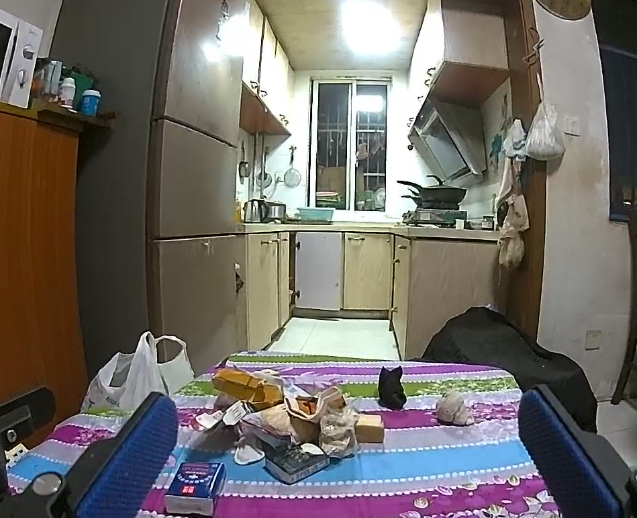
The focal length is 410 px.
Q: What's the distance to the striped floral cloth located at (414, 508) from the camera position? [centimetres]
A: 36.2 cm
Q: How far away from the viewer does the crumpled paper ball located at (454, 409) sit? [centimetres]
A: 54.8 cm
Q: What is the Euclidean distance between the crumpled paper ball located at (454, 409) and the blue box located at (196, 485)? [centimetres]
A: 37.3 cm
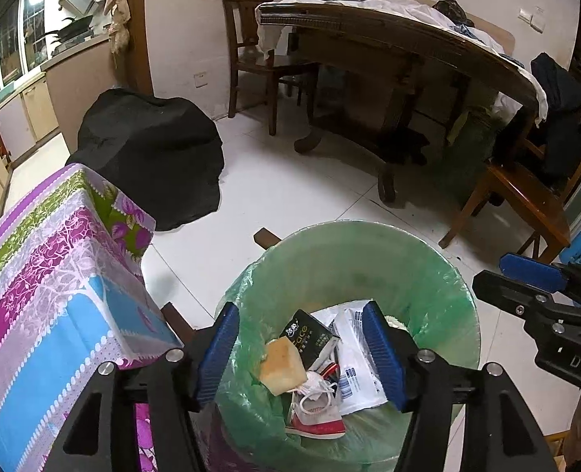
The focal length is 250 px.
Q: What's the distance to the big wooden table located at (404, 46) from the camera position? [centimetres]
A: 39.5 cm
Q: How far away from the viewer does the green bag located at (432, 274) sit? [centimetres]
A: 24.8 cm
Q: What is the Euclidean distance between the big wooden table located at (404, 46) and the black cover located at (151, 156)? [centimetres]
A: 94.1 cm
